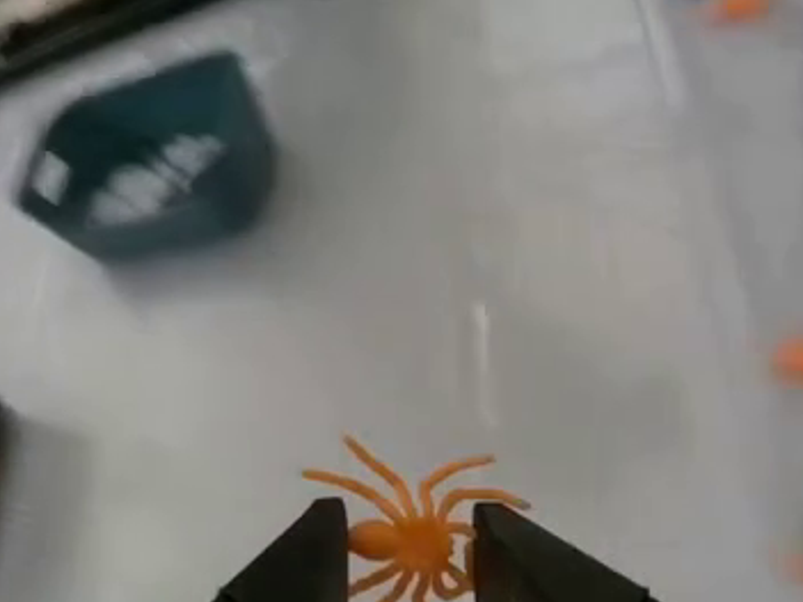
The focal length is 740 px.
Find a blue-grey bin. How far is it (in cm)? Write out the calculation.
Location: (193, 99)
Edges: (28, 214), (266, 126)
Apparent span = sqrt((266 - 28)^2 + (214 - 126)^2) = 254 px
Actual span ≈ 15.6 cm
Distance from the camera = focal length * actual span / apparent span = 740 * 15.6 / 254 = 45.4 cm
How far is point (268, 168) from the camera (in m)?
0.443
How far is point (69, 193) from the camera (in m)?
0.479
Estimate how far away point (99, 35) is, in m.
0.610
